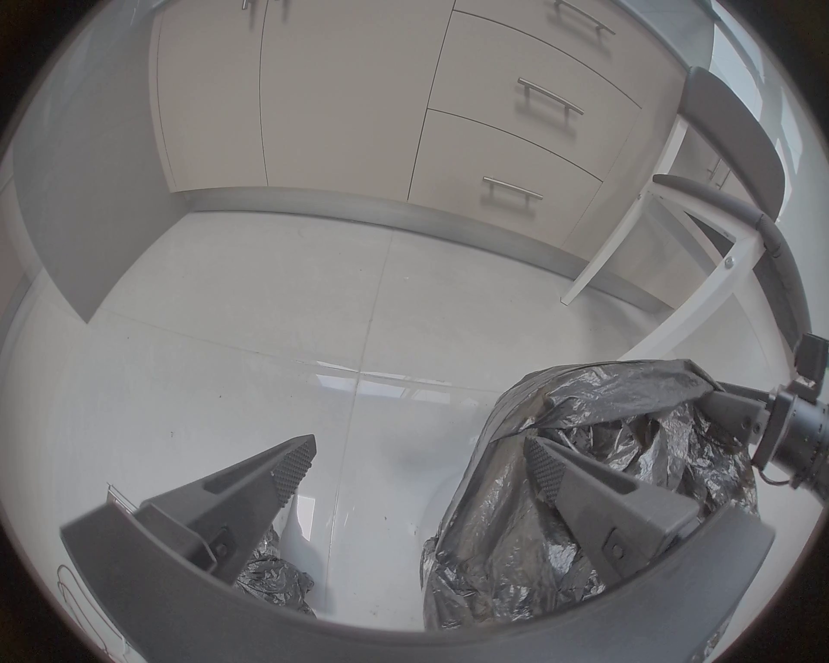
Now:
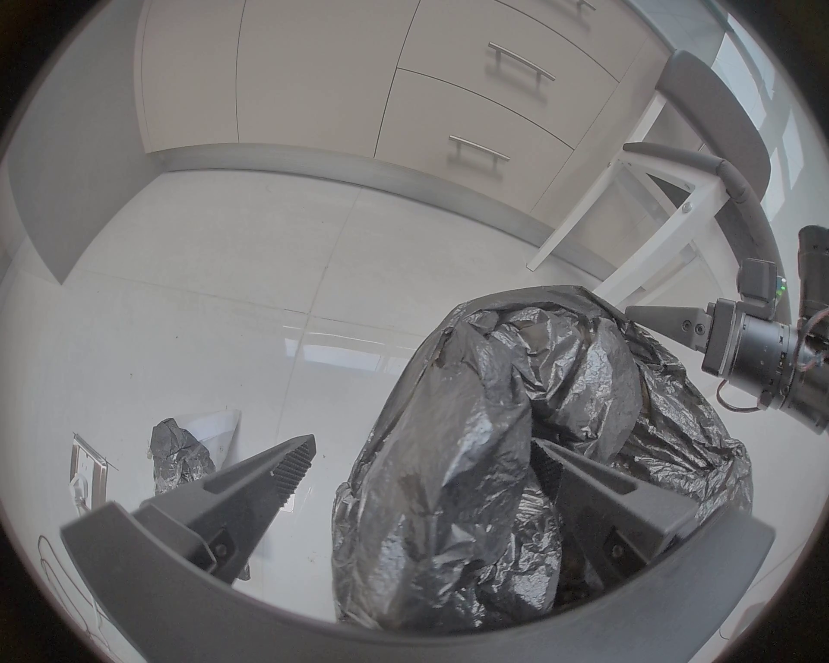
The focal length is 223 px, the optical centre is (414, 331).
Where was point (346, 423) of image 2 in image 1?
[405, 483]
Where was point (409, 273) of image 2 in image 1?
[452, 321]
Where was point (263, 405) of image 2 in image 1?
[320, 467]
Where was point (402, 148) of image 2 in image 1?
[436, 191]
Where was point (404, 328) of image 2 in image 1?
[454, 381]
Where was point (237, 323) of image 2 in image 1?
[286, 381]
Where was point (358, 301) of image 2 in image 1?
[406, 356]
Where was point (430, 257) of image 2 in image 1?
[470, 302]
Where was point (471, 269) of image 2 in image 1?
[510, 311]
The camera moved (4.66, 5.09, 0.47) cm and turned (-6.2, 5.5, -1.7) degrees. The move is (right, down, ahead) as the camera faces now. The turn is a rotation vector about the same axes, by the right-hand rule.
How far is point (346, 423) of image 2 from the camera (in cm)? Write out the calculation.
Same point in image 1: (405, 483)
Lens distortion: too large to triangulate
Estimated depth ≈ 27.8 cm
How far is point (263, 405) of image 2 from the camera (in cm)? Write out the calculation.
Same point in image 1: (320, 467)
Lens distortion: too large to triangulate
Estimated depth ≈ 25.4 cm
